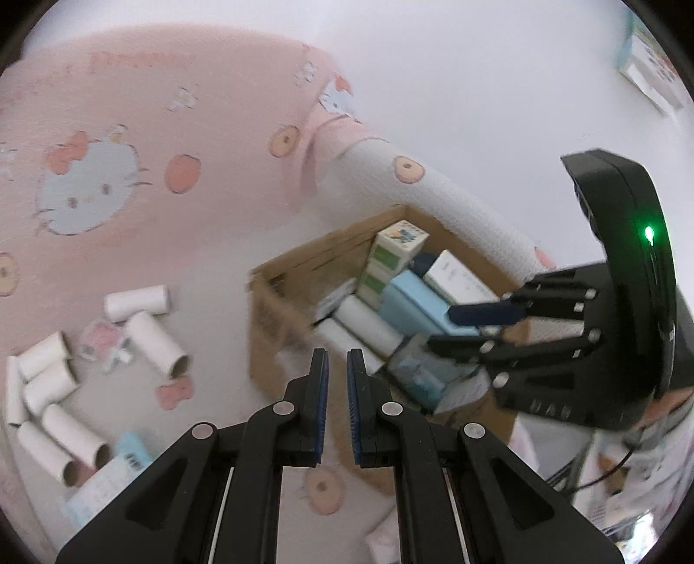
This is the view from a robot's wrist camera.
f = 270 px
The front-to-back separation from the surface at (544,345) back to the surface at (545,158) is 23.3 cm.
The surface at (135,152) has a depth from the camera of 25.5 cm.
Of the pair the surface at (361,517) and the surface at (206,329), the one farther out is the surface at (206,329).
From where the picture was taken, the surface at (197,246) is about 40.7 cm away.
